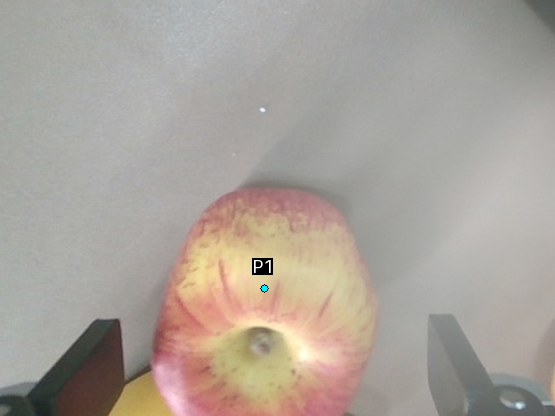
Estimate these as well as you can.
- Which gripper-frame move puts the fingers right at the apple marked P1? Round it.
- left: 0 inches, up: 1 inch, back: 1 inch
